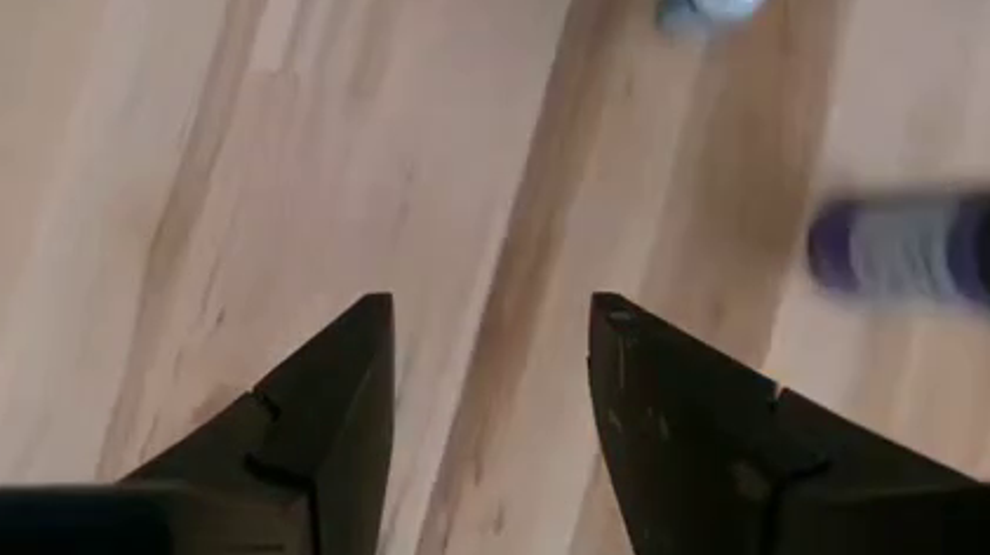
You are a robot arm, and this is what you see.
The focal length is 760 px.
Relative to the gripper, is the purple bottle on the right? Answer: Yes.
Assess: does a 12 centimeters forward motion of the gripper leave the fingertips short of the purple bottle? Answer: No.
